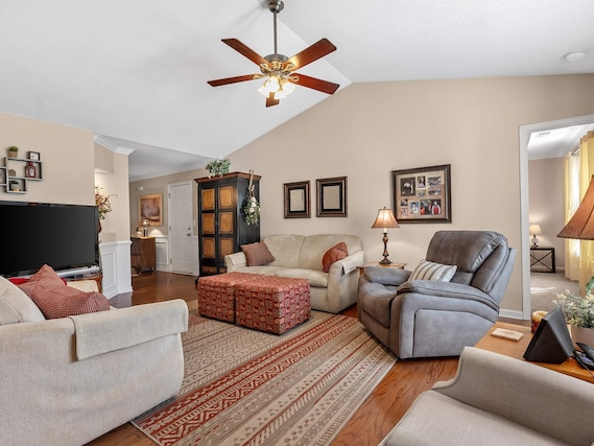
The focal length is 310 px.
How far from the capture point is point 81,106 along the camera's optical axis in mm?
3537

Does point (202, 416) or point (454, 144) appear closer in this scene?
point (202, 416)

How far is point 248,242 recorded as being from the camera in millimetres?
5225

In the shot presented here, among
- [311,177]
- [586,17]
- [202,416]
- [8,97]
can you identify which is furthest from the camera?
[311,177]

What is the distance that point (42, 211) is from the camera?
10.9ft

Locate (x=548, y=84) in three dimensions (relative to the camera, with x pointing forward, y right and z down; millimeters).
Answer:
(3300, 2612, -1443)

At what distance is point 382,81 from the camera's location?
422 cm

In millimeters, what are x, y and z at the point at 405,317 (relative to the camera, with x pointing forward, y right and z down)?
(2372, 818, 709)

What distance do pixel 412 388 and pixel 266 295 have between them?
150 cm

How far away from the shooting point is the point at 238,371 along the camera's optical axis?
2.31 m

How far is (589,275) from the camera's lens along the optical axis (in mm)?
4224

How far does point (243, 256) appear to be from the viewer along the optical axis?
4.62 metres

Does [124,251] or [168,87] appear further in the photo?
[124,251]

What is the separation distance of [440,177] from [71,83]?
167 inches

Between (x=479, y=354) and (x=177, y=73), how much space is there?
3.71 meters

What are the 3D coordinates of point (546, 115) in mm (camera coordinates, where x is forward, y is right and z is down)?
(3321, 2608, -1125)

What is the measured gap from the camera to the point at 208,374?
7.44ft

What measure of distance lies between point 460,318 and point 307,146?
335cm

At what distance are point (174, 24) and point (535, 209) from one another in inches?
298

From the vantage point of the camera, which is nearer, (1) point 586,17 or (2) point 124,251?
(1) point 586,17

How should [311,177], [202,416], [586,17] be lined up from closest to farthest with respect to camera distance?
[202,416] → [586,17] → [311,177]

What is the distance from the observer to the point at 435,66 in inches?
134

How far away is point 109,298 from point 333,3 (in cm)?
474
